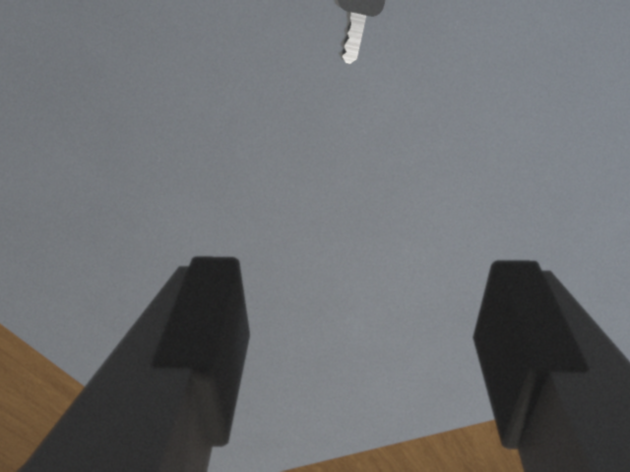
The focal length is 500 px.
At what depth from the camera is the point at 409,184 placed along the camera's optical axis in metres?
0.303

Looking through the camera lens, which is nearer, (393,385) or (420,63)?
(420,63)

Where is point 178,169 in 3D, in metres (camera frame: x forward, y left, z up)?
(0.303, 0.081, 0.040)

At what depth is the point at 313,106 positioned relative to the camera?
27.4cm

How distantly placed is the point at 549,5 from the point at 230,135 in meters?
0.179

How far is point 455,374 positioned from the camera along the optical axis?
1.384 feet

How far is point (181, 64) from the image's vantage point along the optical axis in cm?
26.3

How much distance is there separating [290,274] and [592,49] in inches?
9.00

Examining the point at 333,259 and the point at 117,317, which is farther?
the point at 117,317

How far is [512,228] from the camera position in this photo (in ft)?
1.056

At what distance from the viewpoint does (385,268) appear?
348mm

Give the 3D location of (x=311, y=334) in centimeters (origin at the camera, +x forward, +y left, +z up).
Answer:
(39.4, 0.2, -7.8)

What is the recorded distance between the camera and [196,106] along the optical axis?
10.92 inches

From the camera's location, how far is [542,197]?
30.6 centimetres

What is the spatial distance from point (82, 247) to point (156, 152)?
9.7 centimetres

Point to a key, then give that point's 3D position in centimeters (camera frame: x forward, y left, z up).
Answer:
[358, 23], at (24.3, -2.2, 10.5)

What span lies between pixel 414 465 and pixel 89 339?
2297mm
